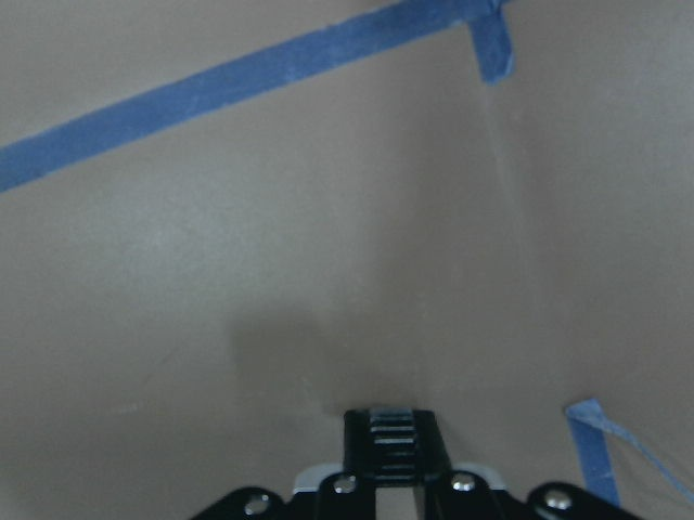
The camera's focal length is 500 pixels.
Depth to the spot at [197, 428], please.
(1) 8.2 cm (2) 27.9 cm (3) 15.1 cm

3

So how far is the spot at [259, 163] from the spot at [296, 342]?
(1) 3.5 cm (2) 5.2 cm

2

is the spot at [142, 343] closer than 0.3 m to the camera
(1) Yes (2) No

1

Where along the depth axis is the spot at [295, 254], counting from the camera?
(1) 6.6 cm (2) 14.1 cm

2

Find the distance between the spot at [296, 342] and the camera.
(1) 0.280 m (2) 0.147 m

2

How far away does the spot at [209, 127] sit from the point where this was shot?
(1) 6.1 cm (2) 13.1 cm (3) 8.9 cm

2

